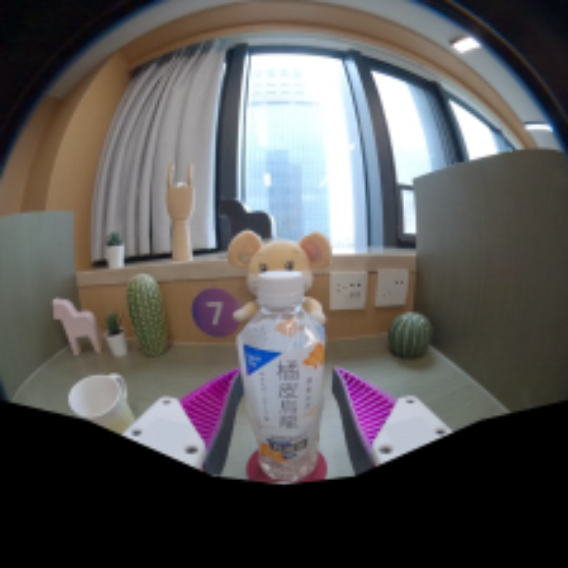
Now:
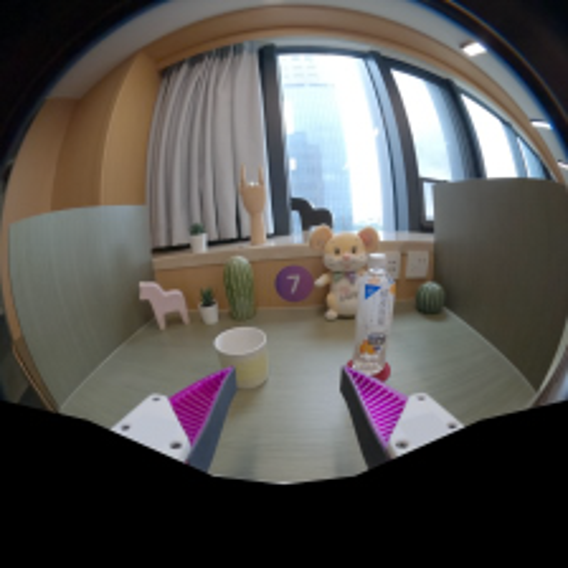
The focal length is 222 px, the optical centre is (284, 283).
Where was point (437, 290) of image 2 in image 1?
[420, 323]
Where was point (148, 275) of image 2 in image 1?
[70, 291]
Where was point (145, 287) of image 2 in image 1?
[58, 306]
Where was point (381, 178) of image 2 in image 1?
[352, 186]
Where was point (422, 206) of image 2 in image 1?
[400, 217]
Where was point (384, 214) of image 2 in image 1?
[356, 229]
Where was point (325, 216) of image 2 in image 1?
[262, 221]
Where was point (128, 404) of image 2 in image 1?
out of view
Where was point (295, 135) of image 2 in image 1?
[254, 138]
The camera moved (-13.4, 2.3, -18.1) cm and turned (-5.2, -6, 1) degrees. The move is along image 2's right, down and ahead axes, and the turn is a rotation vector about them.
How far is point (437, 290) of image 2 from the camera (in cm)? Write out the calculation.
In image 1: (420, 323)
Lens distortion: too large to triangulate
Depth ≈ 53.5 cm
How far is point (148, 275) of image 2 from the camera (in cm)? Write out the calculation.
In image 1: (70, 291)
Lens distortion: too large to triangulate
Depth ≈ 67.3 cm
